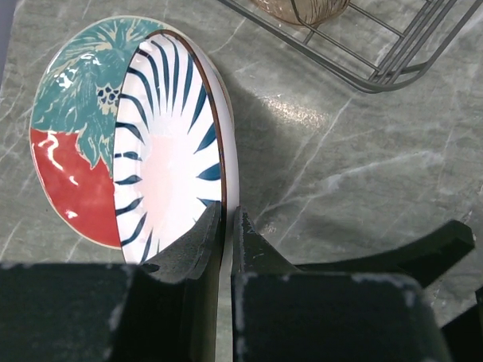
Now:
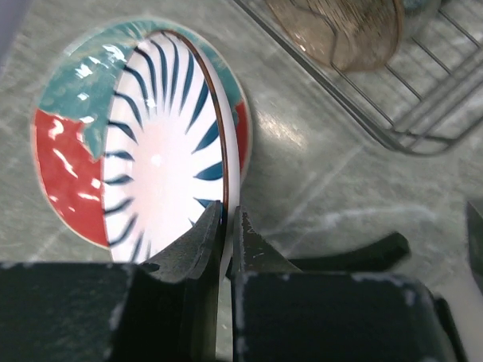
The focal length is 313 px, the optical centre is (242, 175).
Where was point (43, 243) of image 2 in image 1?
[66, 255]
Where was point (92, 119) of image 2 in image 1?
[83, 128]
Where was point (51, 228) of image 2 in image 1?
[70, 240]
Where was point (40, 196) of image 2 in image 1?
[54, 211]
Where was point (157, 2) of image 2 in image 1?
[122, 1]
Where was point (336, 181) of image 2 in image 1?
[330, 141]
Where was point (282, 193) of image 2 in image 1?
[277, 164]
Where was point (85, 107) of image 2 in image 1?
[74, 117]
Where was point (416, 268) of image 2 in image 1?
[431, 216]
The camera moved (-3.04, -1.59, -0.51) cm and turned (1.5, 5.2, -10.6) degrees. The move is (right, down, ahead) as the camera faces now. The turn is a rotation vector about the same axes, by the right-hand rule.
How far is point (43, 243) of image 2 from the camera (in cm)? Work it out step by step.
In image 1: (66, 255)
Lens distortion: small
With the camera's turn undone = (66, 255) rotated by (-1.5, -5.2, 10.6) degrees = (12, 230)
Shift in x = 12 - 43 = -31 px
Pixels from centre = 12 - 242 = -230 px
Depth = (focal length · move right - pixels from centre · move ahead) / shift = (313 · (-3.04) - (-230) · (-0.51)) / (-31) = (-951.52 - 117.3) / (-31) = -1068.82 / (-31) = 34.5 cm
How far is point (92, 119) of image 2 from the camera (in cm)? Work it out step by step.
In image 1: (83, 128)
Lens distortion: small
With the camera's turn undone = (83, 128) rotated by (-1.5, -5.2, 10.6) degrees = (58, 102)
Shift in x = 58 - 92 = -34 px
Pixels from centre = 58 - 242 = -184 px
Depth = (focal length · move right - pixels from centre · move ahead) / shift = (313 · (-3.04) - (-184) · (-0.51)) / (-34) = (-951.52 - 93.84) / (-34) = -1045.36 / (-34) = 30.7 cm
